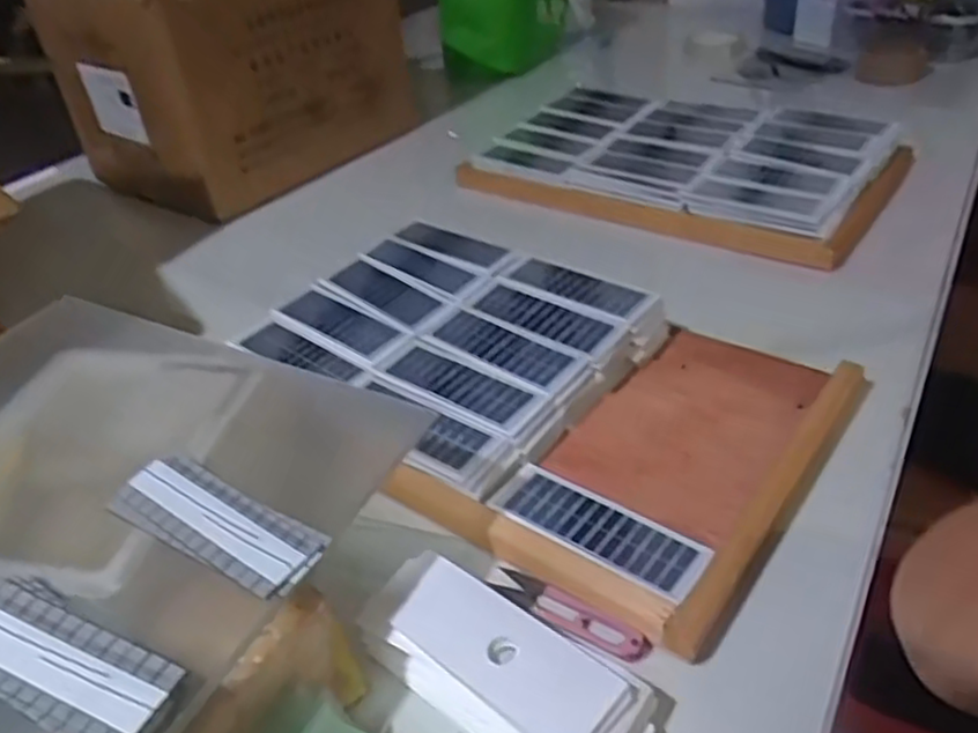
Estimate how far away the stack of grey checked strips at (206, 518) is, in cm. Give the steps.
Edges: (133, 475), (306, 574)
Real span ≈ 10.7 cm
Apparent span = sqrt((306 - 133)^2 + (574 - 475)^2) = 199 px
Focal length ≈ 780 px
Depth = focal length * real span / apparent span = 780 * 10.7 / 199 = 41.9 cm
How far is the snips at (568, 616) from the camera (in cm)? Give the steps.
Edges: (493, 572), (645, 657)
Real span ≈ 10.7 cm
Apparent span = sqrt((645 - 493)^2 + (657 - 572)^2) = 174 px
Depth = focal length * real span / apparent span = 780 * 10.7 / 174 = 48.0 cm
